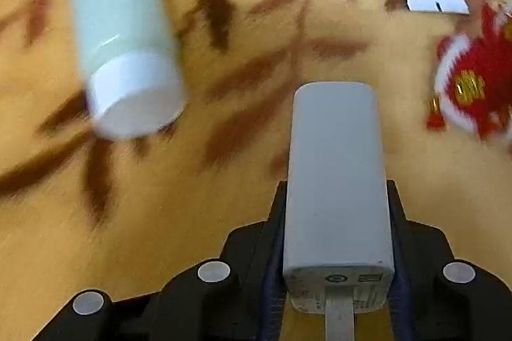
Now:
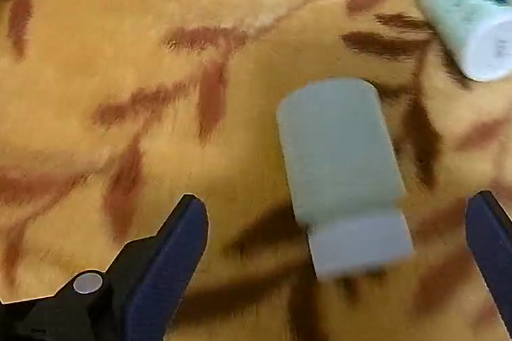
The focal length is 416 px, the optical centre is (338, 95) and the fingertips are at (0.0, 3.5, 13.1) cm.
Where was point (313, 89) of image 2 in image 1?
out of view
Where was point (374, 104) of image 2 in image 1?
out of view
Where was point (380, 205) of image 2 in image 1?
[138, 45]
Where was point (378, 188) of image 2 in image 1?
[136, 31]
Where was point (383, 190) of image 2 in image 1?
[140, 32]
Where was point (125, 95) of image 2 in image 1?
out of view
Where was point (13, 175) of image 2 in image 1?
out of view
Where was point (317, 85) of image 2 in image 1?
out of view
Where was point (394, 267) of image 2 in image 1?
[185, 120]
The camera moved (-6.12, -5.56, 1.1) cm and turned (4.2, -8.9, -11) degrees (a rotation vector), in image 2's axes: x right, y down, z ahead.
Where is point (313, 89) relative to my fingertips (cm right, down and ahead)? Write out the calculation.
In image 1: out of view, so can't triangulate
Depth ≈ 15.3 cm
Right of the camera = (x - centre x) · depth / focal length = (313 - 338) · 15.3 / 416 = -0.9 cm
Down from the camera = (y - centre y) · depth / focal length = (89 - 95) · 15.3 / 416 = -0.2 cm
From the fingertips = (right, down, depth) - fingertips = (-0.9, -0.2, 15.3) - (0.0, 3.5, 13.1) = (-0.9, -3.7, 2.2) cm
If I closed now, would that point be between the fingertips? no
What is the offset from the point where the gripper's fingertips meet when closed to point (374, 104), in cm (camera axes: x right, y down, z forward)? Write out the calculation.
In image 1: out of view, so can't triangulate
Depth ≈ 15.7 cm
Right of the camera = (x - centre x) · depth / focal length = (374 - 338) · 15.7 / 416 = 1.4 cm
Down from the camera = (y - centre y) · depth / focal length = (104 - 95) · 15.7 / 416 = 0.3 cm
From the fingertips = (right, down, depth) - fingertips = (1.4, 0.3, 15.7) - (0.0, 3.5, 13.1) = (1.4, -3.2, 2.6) cm
If I closed now, would that point be between the fingertips? no
